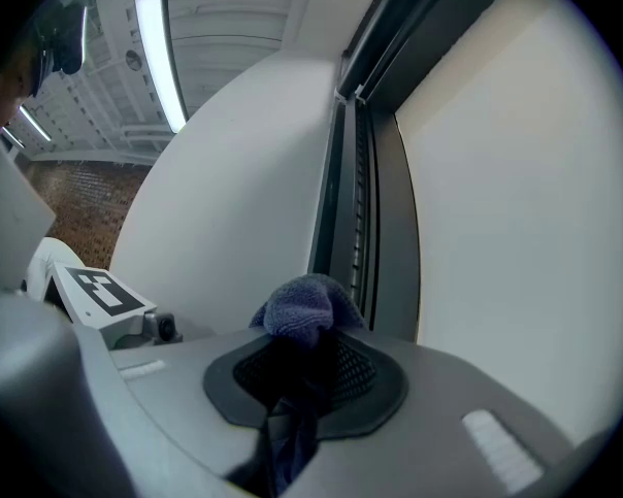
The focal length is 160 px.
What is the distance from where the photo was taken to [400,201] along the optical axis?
0.536 feet

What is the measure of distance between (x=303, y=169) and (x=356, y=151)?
94 mm

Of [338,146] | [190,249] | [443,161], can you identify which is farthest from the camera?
[338,146]

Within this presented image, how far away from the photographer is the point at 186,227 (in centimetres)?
16.6

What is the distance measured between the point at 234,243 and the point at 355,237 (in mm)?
140

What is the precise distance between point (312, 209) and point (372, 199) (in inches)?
3.58

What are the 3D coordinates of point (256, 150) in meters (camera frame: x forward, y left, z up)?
(0.220, 0.089, 0.160)

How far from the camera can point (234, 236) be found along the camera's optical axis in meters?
0.18

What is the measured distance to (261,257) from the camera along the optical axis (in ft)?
0.61

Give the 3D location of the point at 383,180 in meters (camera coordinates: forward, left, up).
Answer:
(0.165, -0.084, 0.079)

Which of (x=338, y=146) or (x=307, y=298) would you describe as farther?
(x=338, y=146)

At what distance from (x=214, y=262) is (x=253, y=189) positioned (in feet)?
0.36

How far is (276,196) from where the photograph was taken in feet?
0.69

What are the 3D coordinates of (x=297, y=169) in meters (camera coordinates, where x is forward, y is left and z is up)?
(0.231, 0.022, 0.126)

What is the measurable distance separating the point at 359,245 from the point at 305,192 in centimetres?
12.9

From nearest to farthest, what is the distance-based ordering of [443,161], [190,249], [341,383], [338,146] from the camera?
[341,383], [443,161], [190,249], [338,146]

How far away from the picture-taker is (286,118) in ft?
0.84

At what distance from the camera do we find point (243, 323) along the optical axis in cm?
16.2

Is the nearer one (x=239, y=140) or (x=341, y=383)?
(x=341, y=383)

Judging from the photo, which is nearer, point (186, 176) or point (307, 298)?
point (307, 298)

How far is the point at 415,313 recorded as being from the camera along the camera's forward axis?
0.13 m

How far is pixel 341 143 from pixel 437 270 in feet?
0.70

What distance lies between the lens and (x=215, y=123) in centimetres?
21.1
